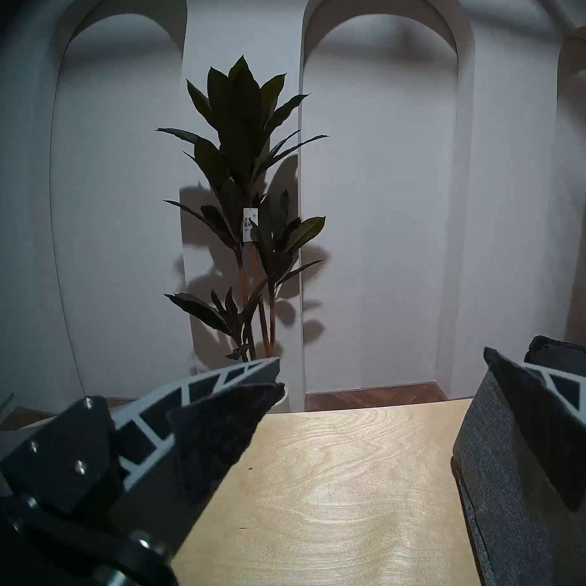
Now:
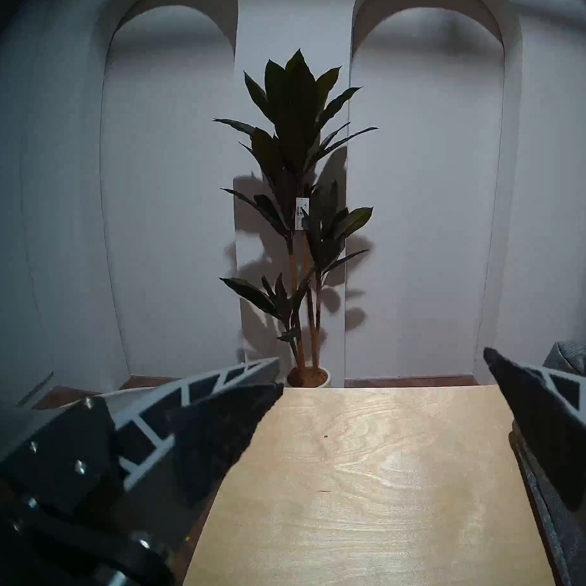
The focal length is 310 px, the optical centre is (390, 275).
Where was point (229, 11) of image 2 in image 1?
[179, 18]
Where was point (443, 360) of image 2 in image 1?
[406, 368]
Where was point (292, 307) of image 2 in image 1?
[244, 322]
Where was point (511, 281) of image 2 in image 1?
[469, 287]
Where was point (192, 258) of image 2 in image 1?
[140, 273]
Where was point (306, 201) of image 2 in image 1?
[254, 211]
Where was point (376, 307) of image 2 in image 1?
[334, 319]
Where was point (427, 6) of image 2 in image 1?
[380, 13]
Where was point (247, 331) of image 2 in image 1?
[198, 348]
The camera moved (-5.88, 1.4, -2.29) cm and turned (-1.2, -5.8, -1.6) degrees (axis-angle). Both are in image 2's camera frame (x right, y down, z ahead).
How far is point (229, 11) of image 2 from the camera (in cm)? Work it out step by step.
Match in image 1: (179, 18)
Lens distortion: too large to triangulate
Depth ≈ 124.5 cm
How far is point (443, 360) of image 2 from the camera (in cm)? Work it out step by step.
Match in image 1: (406, 368)
Lens distortion: small
Corrected for the turn = (406, 368) rotated by (1.2, 5.8, 1.6) degrees = (435, 363)
Parallax in x = 435 - 443 = -8 px, too small to triangulate
Depth ≈ 187.9 cm
